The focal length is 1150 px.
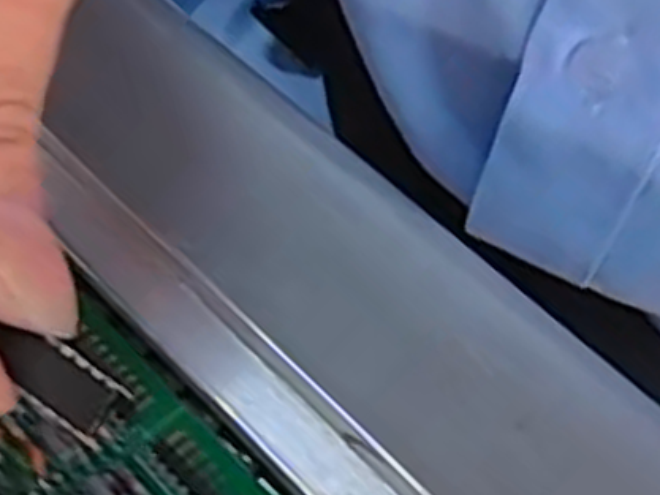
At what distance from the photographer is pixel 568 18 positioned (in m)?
0.20

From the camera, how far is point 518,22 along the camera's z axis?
0.20 metres

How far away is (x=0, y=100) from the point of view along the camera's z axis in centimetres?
13.4

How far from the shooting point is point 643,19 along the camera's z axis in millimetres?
191

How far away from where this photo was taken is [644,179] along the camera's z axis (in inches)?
8.28

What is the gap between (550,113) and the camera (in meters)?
0.21

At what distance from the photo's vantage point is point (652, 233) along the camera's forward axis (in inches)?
8.61

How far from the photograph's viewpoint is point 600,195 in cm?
21.8

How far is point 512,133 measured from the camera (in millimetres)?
220
